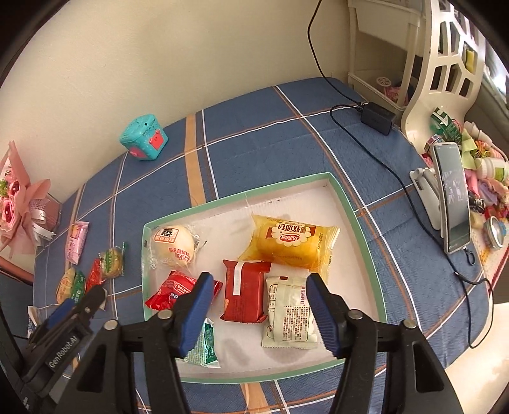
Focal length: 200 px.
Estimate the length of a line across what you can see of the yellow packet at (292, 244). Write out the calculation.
Actual size ≈ 9.2 cm
Edge pixels: (252, 235), (331, 253)
Size in pixels = √((331 − 252)² + (253 − 235)²) = 81 px
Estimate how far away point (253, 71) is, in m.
0.389
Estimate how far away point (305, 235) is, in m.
0.198
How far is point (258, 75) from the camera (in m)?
0.402
